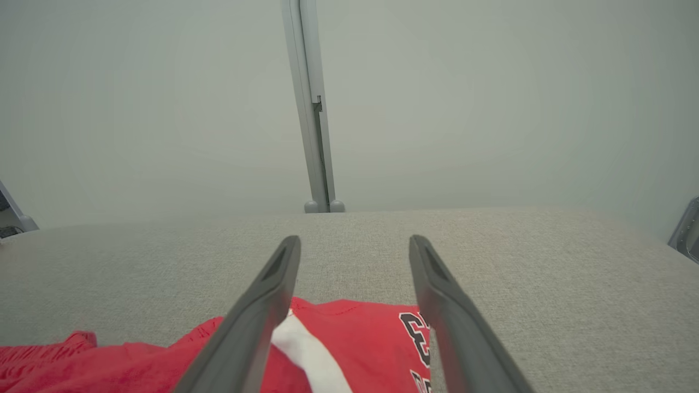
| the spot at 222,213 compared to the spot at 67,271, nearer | the spot at 67,271 |
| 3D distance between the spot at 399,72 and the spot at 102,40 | 26.8 in |
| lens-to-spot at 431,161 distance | 26.3 in |
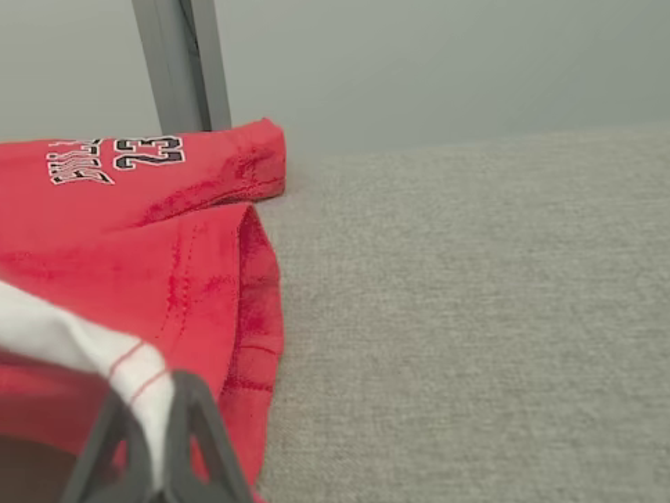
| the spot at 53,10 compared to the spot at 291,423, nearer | the spot at 291,423 |
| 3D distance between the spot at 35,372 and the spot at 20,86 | 22.3 in |
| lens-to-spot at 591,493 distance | 5.6 in |
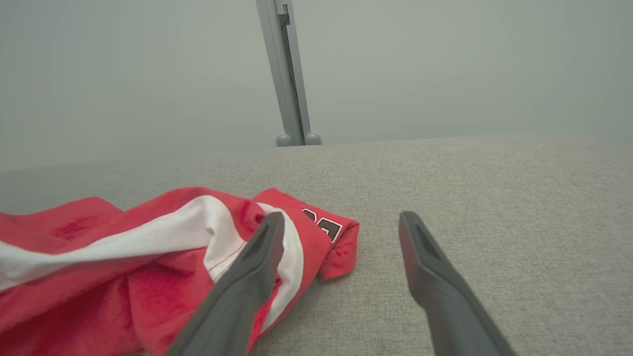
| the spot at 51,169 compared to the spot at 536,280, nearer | the spot at 536,280 |
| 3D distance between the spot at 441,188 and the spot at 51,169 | 20.7 in |
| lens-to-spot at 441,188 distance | 10.1 in |
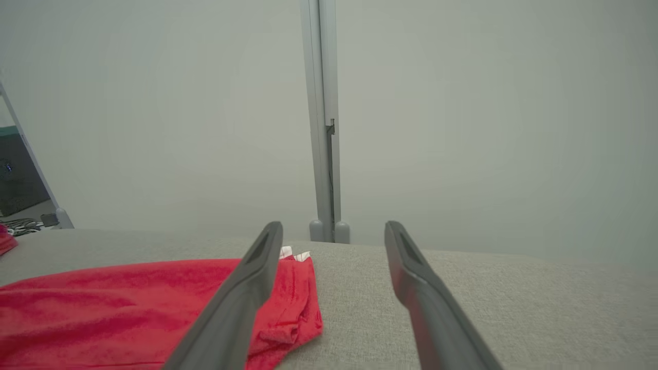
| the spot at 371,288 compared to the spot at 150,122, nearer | the spot at 371,288 |
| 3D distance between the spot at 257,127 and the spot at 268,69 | 5.3 in |
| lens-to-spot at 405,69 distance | 20.2 in |
